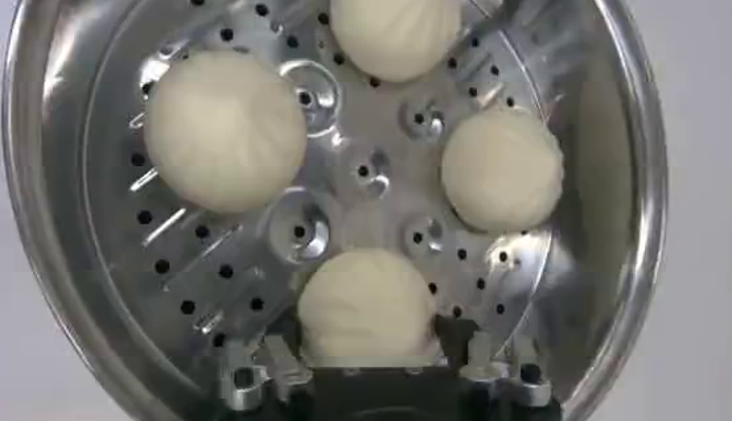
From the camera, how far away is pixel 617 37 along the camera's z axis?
9.52 inches

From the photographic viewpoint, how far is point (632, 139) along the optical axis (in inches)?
9.57

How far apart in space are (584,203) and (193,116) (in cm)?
22.1

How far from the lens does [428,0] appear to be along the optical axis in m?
0.22

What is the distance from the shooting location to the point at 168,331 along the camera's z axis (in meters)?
0.20

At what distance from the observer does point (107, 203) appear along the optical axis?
196 mm

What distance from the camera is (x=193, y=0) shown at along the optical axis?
225 mm

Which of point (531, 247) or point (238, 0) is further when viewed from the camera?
point (531, 247)

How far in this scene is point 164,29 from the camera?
0.704ft

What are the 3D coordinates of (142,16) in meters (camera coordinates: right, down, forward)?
(-0.110, -0.095, 0.208)

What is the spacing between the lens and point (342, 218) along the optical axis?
23.7 cm

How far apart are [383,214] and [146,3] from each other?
0.529 ft

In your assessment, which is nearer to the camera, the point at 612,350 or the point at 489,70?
the point at 612,350

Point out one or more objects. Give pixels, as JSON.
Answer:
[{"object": "steamed baozi", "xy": [366, 308]}]

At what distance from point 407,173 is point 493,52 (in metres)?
0.10

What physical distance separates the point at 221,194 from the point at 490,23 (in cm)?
20.1

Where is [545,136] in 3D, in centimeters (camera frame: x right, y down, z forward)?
(9.9, -4.1, 24.2)
